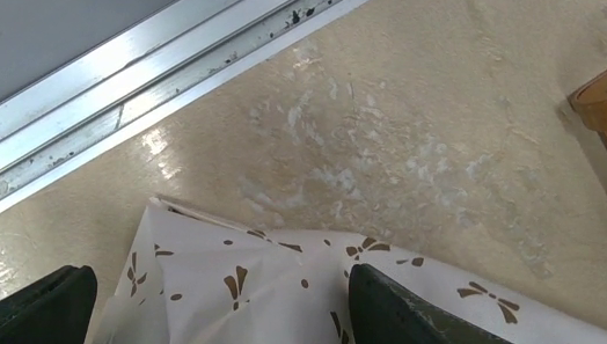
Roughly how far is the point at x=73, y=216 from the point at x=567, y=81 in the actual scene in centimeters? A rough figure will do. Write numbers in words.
Nineteen centimetres

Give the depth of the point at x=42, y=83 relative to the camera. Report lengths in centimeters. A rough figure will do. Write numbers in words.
Nineteen centimetres

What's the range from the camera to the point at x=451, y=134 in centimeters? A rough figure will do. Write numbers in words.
Nineteen centimetres

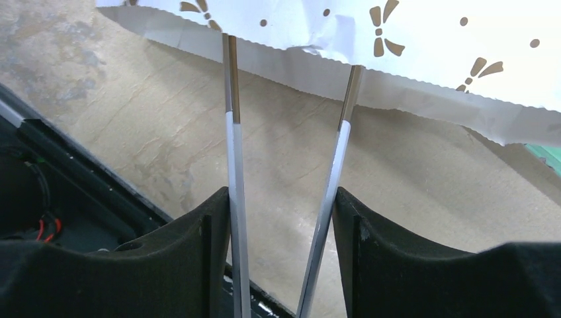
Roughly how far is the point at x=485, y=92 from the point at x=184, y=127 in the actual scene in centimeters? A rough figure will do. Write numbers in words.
Nineteen centimetres

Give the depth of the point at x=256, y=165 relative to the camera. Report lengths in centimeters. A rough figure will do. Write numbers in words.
Twenty-one centimetres

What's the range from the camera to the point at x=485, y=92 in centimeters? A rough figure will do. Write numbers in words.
Nine centimetres

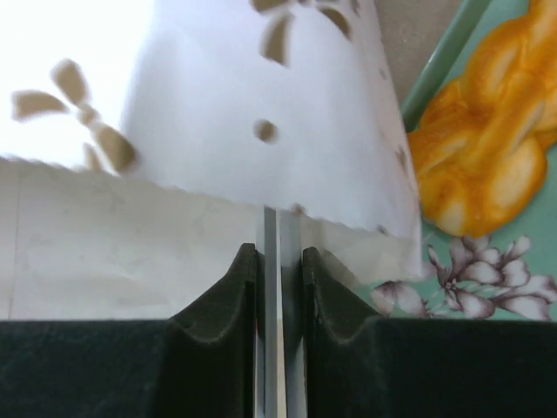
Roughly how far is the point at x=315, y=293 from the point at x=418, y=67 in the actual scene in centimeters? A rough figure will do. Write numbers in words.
Seventeen centimetres

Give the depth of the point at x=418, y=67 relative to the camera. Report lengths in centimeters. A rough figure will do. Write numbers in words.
Twenty-one centimetres

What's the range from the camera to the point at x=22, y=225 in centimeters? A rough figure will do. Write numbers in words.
Twenty-six centimetres

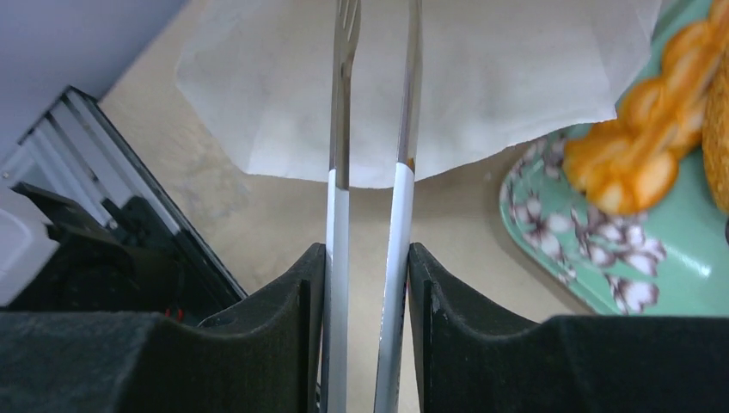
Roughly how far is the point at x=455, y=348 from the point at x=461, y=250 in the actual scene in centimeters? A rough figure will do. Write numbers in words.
Twenty-five centimetres

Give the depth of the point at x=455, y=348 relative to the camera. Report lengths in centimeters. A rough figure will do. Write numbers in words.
Six centimetres

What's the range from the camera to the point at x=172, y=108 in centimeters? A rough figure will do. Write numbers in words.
Forty-two centimetres

